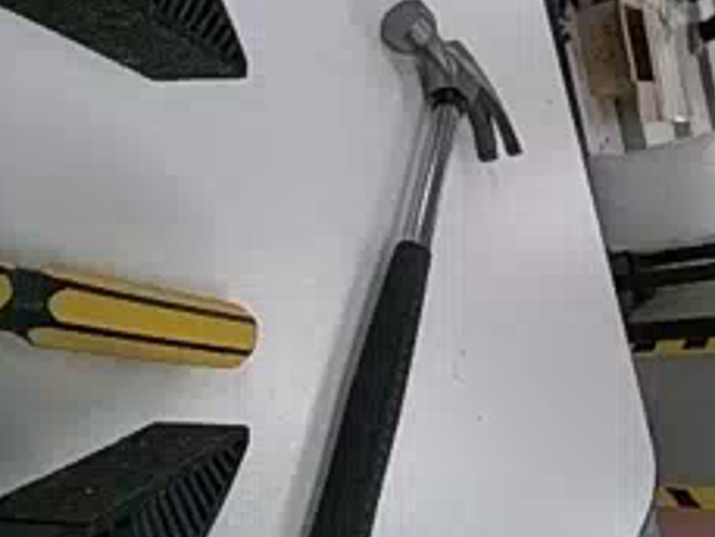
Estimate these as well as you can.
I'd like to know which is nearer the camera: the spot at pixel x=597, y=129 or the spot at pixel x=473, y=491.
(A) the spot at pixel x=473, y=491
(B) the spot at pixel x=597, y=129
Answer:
(A) the spot at pixel x=473, y=491
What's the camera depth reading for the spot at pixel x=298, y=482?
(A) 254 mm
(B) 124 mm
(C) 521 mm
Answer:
(A) 254 mm
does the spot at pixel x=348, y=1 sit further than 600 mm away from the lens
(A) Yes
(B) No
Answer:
(B) No
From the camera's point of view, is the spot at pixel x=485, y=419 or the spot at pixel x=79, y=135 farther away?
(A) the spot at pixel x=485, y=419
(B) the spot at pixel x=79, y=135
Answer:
(A) the spot at pixel x=485, y=419
